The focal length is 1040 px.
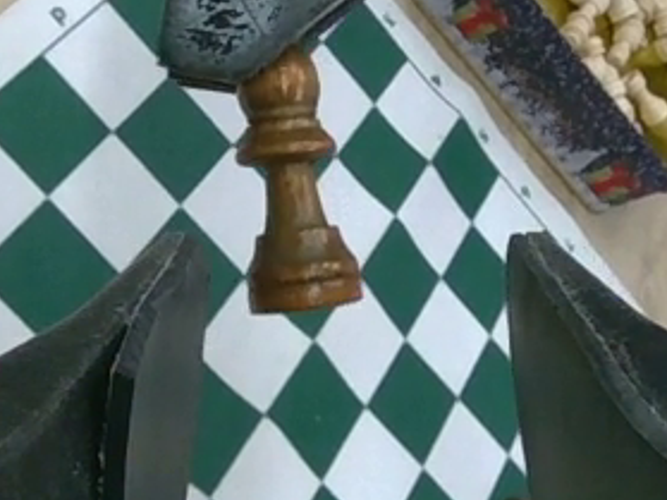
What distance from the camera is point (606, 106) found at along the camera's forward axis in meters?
0.489

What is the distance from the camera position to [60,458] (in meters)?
0.079

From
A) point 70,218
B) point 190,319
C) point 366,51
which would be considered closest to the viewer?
point 190,319

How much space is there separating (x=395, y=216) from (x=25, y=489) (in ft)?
1.273

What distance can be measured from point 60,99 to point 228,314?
99 millimetres

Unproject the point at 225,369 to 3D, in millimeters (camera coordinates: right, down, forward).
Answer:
(-39, 43, 386)

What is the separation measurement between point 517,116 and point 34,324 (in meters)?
0.275

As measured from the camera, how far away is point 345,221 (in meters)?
0.437

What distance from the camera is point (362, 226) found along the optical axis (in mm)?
442

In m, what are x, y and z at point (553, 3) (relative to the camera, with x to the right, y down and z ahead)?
(0.122, -0.137, 0.564)

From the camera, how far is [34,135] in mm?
360

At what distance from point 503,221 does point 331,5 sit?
36.5 cm

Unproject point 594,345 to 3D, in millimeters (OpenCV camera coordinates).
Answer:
(25, 9, 99)

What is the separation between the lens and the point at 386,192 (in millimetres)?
456

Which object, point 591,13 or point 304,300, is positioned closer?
point 304,300

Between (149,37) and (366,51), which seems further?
(366,51)

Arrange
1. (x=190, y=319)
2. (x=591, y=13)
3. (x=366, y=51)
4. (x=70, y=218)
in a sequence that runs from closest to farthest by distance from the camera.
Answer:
1. (x=190, y=319)
2. (x=70, y=218)
3. (x=366, y=51)
4. (x=591, y=13)

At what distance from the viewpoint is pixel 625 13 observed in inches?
22.91

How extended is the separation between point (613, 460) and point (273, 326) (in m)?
0.321

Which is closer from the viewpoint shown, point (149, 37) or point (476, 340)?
point (149, 37)

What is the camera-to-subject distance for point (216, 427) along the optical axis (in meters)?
0.378

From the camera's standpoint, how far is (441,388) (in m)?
0.451

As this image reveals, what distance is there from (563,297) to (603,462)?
2.7cm
